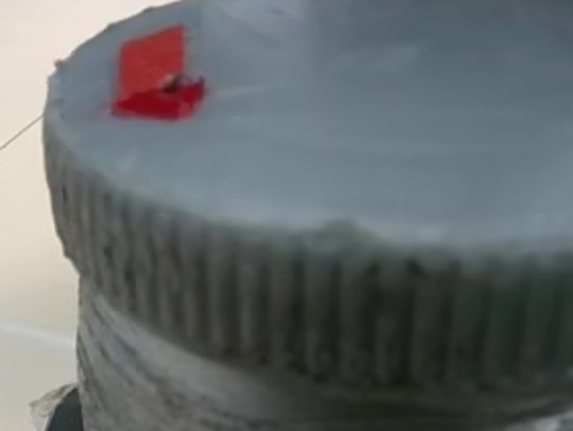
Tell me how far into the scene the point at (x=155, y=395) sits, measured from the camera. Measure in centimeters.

5.4 centimeters or so.

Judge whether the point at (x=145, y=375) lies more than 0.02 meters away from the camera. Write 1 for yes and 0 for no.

1

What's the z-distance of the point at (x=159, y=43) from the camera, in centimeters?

That's 6.7 centimeters.

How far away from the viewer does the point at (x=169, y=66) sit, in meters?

It's 0.063 meters away.

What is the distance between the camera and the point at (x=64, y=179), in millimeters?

The camera is 56 millimeters from the point at (x=64, y=179).

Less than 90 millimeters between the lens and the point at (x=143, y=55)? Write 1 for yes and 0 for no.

1

